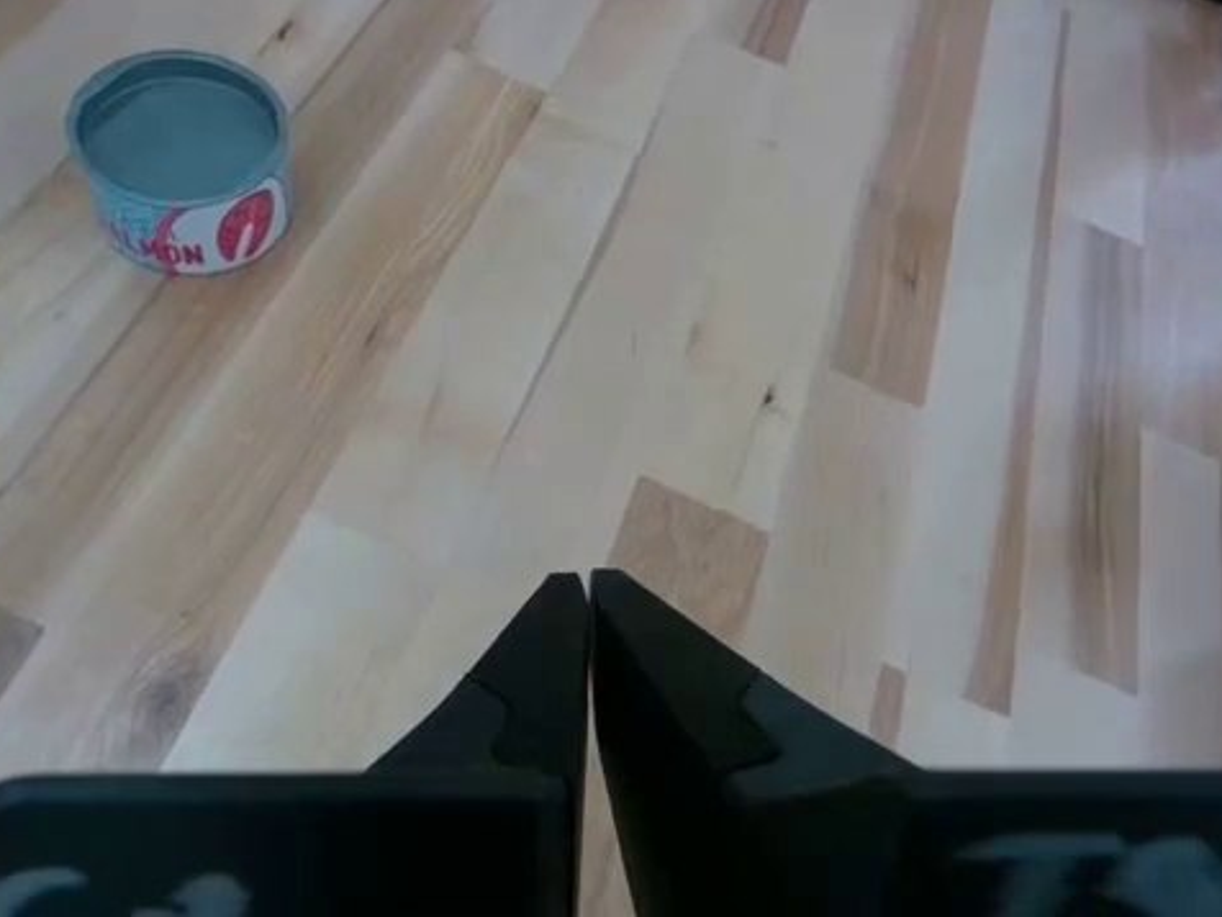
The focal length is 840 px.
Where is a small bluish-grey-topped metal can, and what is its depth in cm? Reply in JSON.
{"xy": [178, 119], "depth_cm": 26.1}
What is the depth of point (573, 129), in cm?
33.5
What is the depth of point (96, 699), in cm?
21.7
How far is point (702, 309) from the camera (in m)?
0.307
